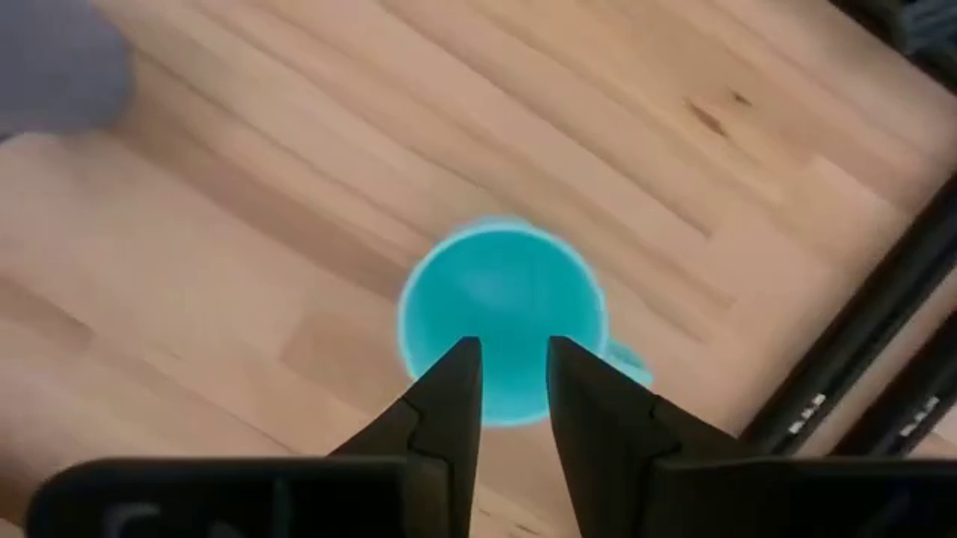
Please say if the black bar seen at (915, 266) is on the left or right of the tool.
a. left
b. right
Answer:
b
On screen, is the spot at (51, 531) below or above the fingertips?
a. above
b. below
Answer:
b
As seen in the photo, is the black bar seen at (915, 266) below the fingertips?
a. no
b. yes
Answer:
a
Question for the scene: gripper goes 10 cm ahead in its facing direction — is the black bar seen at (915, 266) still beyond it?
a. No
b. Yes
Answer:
b
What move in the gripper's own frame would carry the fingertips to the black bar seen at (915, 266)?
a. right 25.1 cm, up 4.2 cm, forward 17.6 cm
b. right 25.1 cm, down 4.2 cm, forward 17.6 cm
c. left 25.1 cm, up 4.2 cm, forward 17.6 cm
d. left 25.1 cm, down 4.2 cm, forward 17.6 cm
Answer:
b
